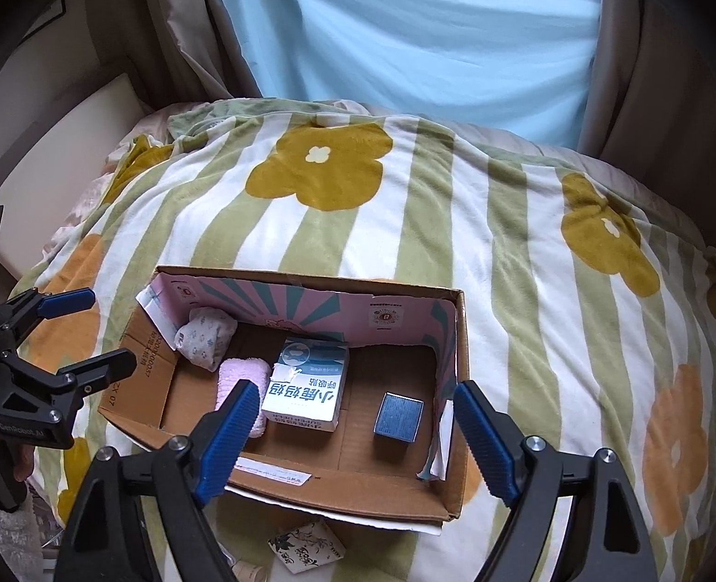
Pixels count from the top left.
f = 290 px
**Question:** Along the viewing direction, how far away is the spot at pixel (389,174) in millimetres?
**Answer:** 428 mm

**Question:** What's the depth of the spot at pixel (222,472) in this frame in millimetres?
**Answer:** 70 mm

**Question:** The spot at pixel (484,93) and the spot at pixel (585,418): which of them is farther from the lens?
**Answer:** the spot at pixel (484,93)

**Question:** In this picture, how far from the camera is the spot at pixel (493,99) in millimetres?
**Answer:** 629 mm

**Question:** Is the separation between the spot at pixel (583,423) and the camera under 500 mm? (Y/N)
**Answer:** Y

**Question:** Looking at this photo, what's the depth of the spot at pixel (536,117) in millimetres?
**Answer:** 612 mm

